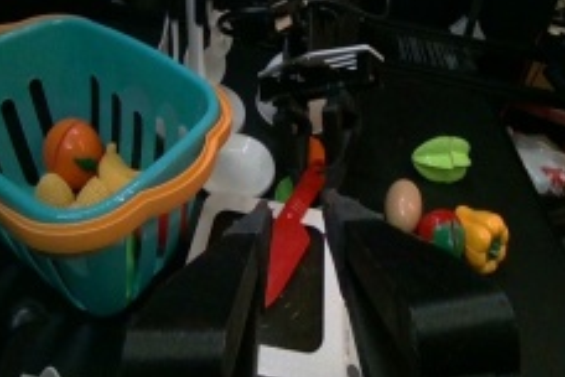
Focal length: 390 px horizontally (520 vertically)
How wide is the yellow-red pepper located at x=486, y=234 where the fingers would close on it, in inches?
Around 2.0 inches
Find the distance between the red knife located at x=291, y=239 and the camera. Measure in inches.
Around 15.6 inches
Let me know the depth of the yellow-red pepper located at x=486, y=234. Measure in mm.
Around 443 millimeters
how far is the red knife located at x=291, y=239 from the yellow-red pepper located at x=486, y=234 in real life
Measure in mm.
Around 229 millimeters
